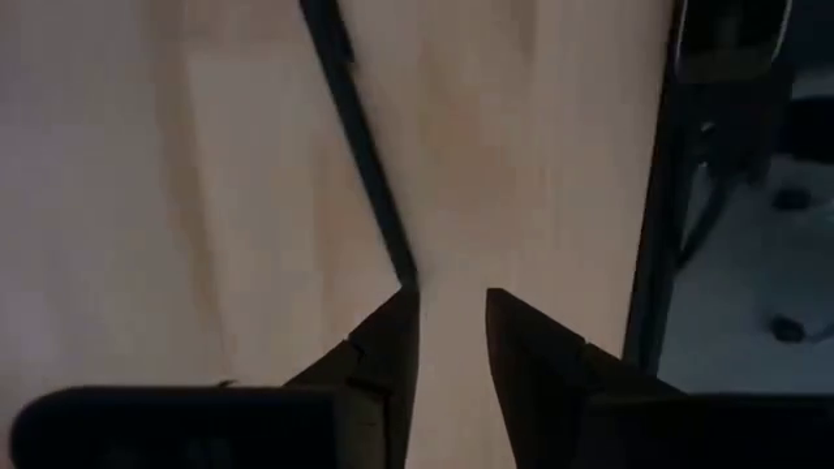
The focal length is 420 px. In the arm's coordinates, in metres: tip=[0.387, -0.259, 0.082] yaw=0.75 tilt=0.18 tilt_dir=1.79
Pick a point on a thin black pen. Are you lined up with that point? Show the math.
Thin black pen: pixel (359, 143)
Where the gripper would land: (426, 244)
Error right in the image: about -0.028 m
Error up in the image: about 0.045 m
Image right, in the arm's axes = (cos(yaw), sin(yaw)) = (cos(0.75), sin(0.75)) = (0.732, 0.682)
Image up, in the arm's axes = (-sin(yaw), cos(yaw)) = (-0.682, 0.732)
Move = error right * image right + error up * image up = -0.028 * (0.732, 0.682) + 0.045 * (-0.682, 0.732) = (-0.051, 0.014) m
Target = tip + move = (0.387, -0.259) + (-0.051, 0.014) = (0.336, -0.245) m
Length of the move = sqrt((-0.051)^2 + 0.014^2) = 0.053 m
Lined up (within 0.02 m)? 0.053 >= 0.02, so no
